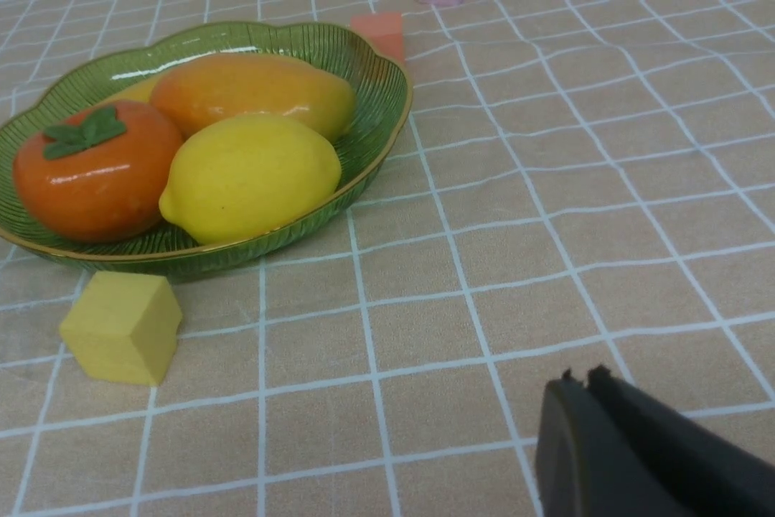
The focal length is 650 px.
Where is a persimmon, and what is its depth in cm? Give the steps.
Position in the image: (94, 173)
Edge pixels: (26, 209), (182, 140)
Size in the image = sqrt((182 - 26)**2 + (209 - 140)**2) = 171 px
Actual size ~ 8.3 cm
Depth = focal length * actual size / size in the image = 650 * 8.3 / 171 = 31.5 cm
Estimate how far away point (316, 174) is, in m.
0.299
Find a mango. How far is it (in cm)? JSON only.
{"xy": [258, 90], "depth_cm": 34.2}
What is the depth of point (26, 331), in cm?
31.6
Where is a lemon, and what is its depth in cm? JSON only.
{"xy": [250, 177], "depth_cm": 28.4}
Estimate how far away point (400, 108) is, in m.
0.346
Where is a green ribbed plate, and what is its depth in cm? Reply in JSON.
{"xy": [380, 92], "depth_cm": 37.8}
